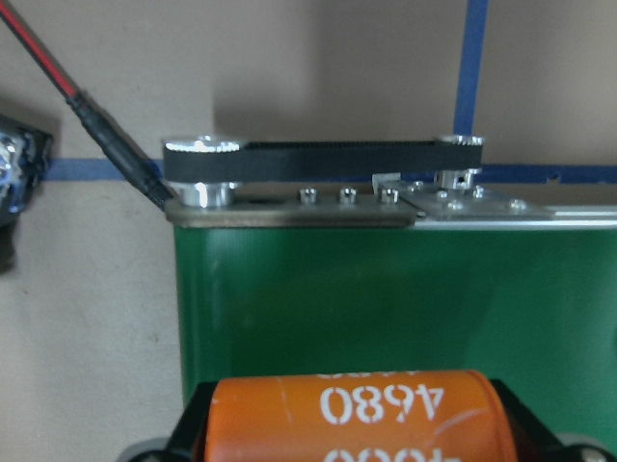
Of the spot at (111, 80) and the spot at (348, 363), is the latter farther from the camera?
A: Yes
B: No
B

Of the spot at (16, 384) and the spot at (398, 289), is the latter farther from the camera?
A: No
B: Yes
A

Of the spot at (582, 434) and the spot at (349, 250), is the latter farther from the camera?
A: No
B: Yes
A

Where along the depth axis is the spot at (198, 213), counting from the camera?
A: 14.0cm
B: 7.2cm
A

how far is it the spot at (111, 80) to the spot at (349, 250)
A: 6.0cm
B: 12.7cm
B

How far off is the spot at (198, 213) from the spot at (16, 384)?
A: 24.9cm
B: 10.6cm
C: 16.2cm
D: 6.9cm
C

